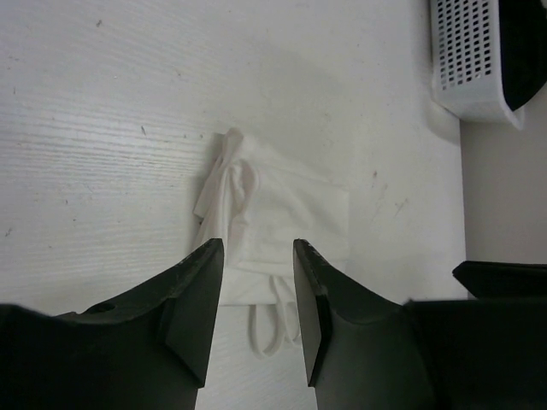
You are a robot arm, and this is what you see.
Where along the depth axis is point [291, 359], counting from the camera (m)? Depth: 0.301 m.
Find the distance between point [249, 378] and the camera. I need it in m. Point [249, 378] sits about 0.266 m away.
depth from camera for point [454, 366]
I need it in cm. 3.0 cm or so.
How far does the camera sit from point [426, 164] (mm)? The depth is 547 mm.
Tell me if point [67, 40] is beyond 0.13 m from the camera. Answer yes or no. Yes.
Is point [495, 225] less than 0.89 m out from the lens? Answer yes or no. Yes.
